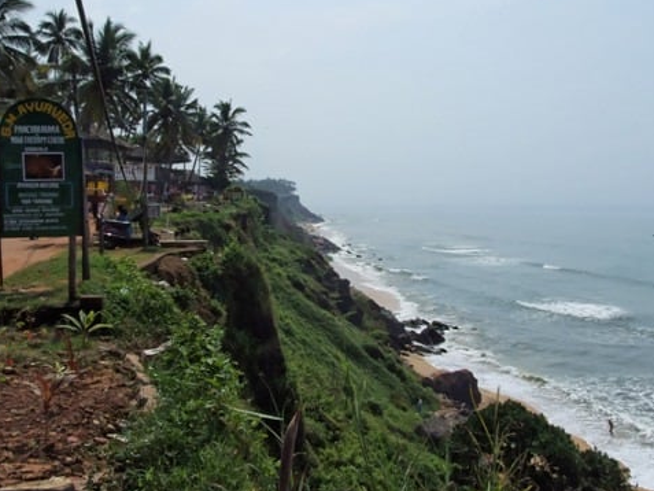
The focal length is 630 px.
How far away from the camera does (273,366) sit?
11206 millimetres

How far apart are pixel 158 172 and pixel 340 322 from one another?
2174cm

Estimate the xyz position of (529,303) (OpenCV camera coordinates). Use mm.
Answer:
(14694, 4208, 46142)

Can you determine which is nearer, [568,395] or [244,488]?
[244,488]

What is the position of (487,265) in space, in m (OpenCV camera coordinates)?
(17.20, 2.11, 68.09)

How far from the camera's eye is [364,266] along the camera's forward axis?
67.8 m

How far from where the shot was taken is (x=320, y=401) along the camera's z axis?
13.5 metres

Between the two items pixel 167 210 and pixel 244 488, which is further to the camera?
pixel 167 210

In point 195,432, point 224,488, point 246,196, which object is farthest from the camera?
point 246,196

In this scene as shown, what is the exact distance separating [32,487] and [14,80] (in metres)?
29.1

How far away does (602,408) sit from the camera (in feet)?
80.4

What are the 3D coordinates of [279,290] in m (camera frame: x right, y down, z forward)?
(-2.02, 1.86, 26.41)

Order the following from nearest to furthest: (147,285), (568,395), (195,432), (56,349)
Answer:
1. (195,432)
2. (56,349)
3. (147,285)
4. (568,395)

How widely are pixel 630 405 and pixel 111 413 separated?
2478cm

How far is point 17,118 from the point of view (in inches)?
307

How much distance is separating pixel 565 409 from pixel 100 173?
25208mm

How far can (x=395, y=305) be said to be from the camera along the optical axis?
45384mm

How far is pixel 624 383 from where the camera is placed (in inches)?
1100

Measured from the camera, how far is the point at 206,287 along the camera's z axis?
13051mm

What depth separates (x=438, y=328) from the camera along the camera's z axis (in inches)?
1460

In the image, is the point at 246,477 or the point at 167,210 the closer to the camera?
the point at 246,477

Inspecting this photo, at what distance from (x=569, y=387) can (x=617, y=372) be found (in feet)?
12.6

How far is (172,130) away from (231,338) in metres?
28.0
